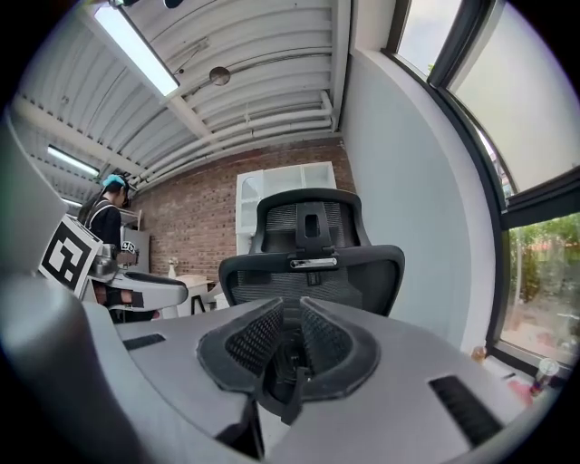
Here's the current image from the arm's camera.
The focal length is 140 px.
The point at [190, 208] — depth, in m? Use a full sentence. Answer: From the lens, the point at [190, 208] is about 1.86 m away.
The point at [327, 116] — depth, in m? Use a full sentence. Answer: From the lens, the point at [327, 116] is about 1.36 m away.
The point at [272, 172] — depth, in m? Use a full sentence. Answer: From the lens, the point at [272, 172] is about 1.38 m away.
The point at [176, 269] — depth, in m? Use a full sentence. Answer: From the lens, the point at [176, 269] is about 1.71 m away.
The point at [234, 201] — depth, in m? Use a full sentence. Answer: From the lens, the point at [234, 201] is about 1.74 m away.
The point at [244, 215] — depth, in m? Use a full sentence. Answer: From the lens, the point at [244, 215] is about 1.34 m away.
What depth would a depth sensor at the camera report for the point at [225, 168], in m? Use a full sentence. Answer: In this image, the depth of the point at [225, 168] is roughly 1.86 m.
